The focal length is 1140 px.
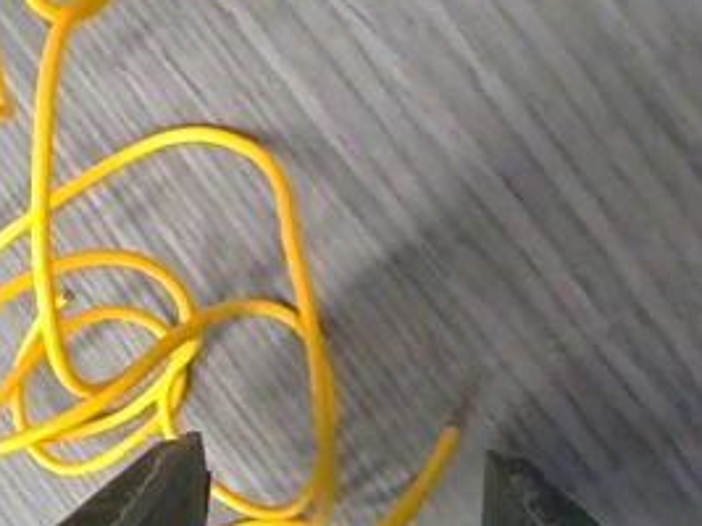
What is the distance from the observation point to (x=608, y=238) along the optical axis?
13.5cm

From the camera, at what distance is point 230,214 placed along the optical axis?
0.16 m

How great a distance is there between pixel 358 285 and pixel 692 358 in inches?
1.73

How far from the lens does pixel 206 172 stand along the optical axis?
15.7cm

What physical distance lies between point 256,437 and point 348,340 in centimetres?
2.3

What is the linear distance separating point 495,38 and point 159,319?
6.5 cm

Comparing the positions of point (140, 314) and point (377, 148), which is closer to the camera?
point (377, 148)

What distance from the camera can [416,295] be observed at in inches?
5.84

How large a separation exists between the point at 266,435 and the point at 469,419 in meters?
0.03

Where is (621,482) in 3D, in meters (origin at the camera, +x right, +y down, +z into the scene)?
(0.035, 0.028, 0.144)

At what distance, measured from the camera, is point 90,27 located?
6.22 inches

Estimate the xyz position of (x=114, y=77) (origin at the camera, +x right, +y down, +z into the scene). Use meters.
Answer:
(-0.032, -0.025, 0.158)

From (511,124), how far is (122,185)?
5.8 cm

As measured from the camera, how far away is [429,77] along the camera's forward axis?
13.9 centimetres

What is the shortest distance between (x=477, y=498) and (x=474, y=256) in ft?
0.11

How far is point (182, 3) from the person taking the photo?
151 millimetres

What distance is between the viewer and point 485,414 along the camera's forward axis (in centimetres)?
14.9

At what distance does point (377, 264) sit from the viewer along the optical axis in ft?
0.49

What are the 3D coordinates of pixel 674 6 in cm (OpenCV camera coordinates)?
(3.5, -2.8, 12.5)
